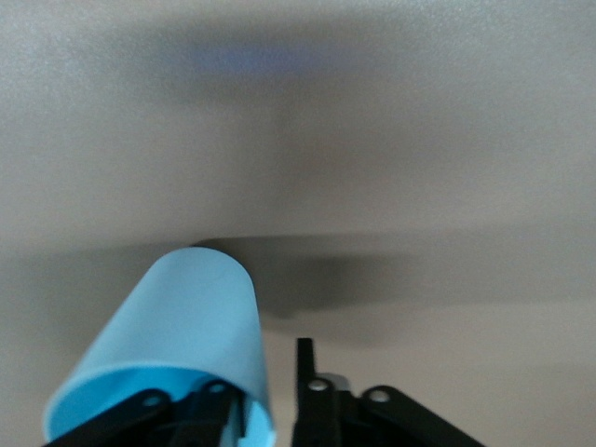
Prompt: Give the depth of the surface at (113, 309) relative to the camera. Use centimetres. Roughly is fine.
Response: 22 centimeters, roughly.

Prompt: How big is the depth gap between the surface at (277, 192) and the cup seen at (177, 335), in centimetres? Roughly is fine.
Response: Estimated 4 centimeters.

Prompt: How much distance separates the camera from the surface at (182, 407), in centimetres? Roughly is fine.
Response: It's roughly 11 centimeters from the lens.

